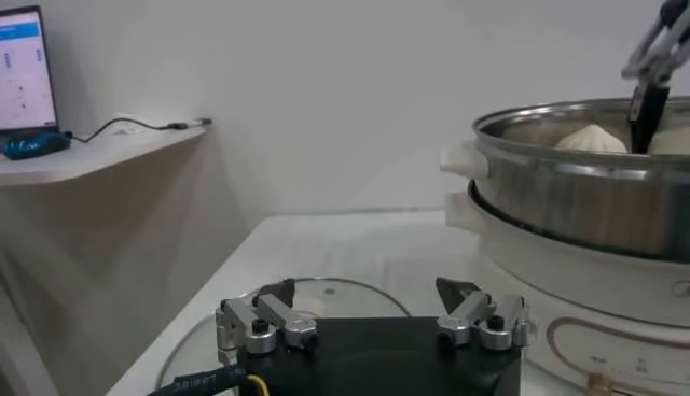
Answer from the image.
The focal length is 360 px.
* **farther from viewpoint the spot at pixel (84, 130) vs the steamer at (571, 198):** spot at pixel (84, 130)
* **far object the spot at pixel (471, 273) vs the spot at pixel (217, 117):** spot at pixel (217, 117)
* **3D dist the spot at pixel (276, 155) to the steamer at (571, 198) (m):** 0.583
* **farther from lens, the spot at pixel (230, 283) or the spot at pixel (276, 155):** spot at pixel (276, 155)
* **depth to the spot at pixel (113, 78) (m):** 0.740
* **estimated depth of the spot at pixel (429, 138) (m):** 0.676
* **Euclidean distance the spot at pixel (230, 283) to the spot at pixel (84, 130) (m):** 0.563
